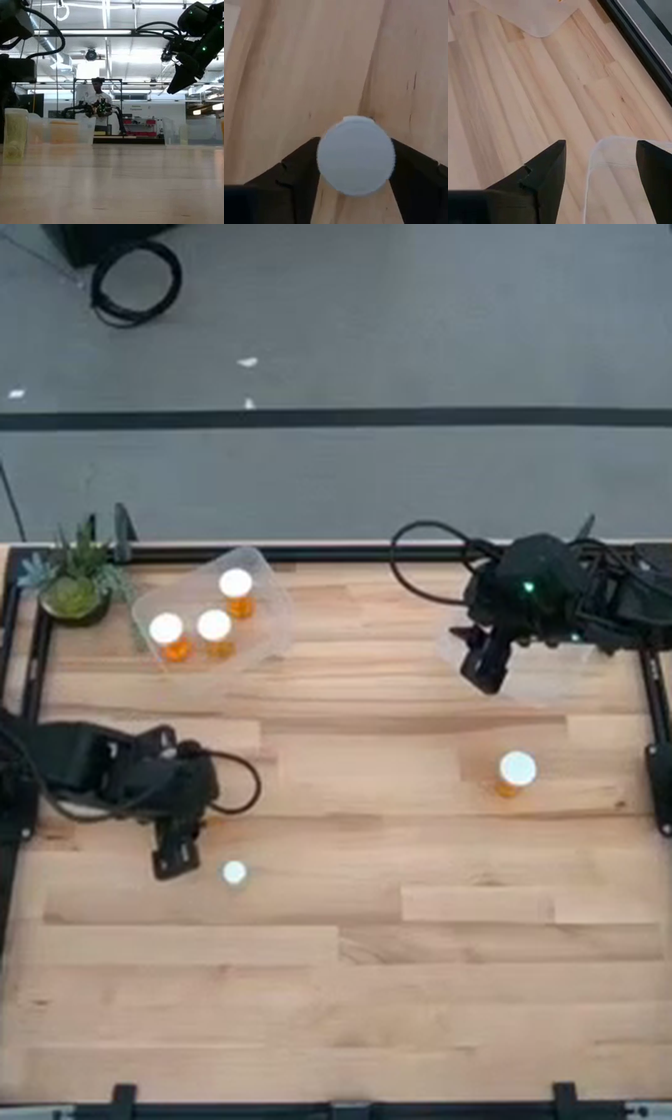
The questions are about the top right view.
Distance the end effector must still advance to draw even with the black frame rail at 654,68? 214 mm
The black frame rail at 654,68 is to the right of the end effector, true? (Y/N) Y
